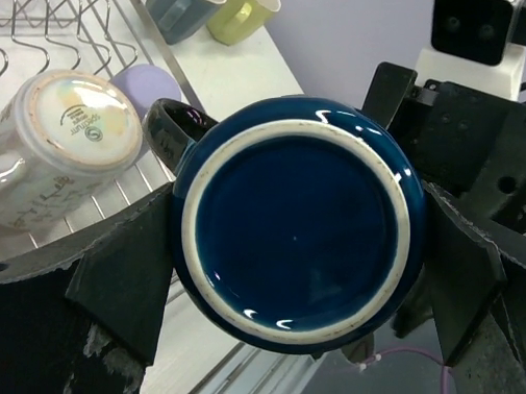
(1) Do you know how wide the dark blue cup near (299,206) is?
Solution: Best guess: 7.9 centimeters.
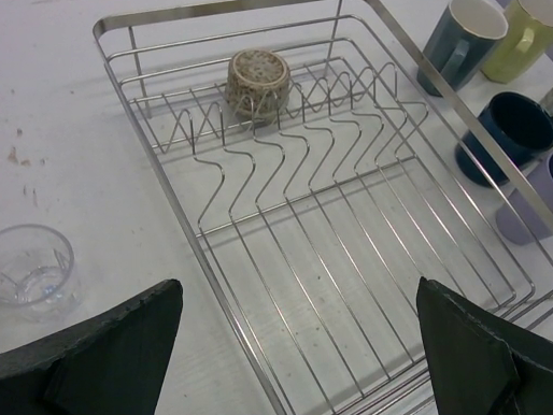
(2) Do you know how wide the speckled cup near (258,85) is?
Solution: Best guess: 6.4 centimeters.
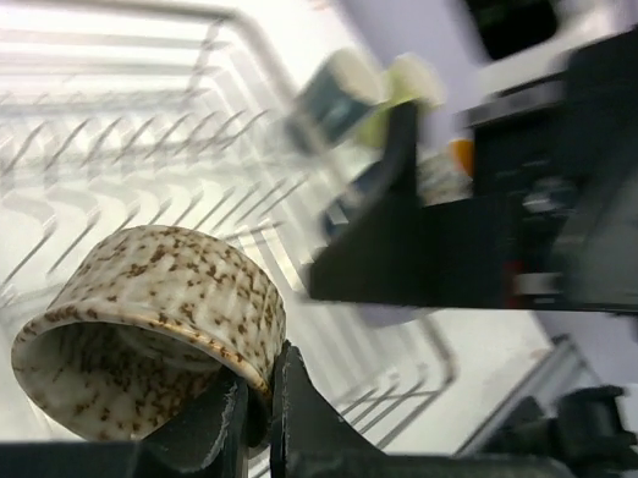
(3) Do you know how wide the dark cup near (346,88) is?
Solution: Best guess: 7.3 centimeters.
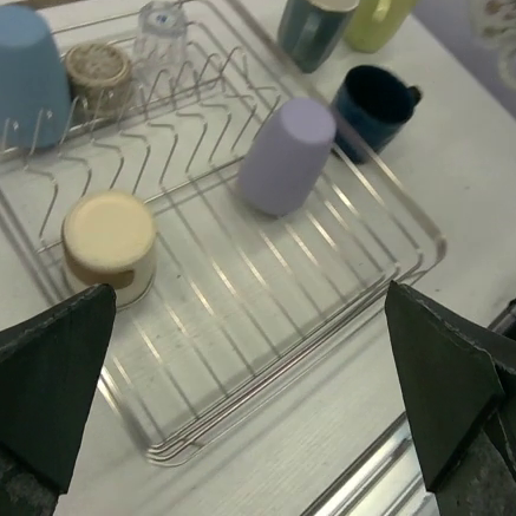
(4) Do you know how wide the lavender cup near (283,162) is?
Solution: Best guess: 6.5 centimeters.
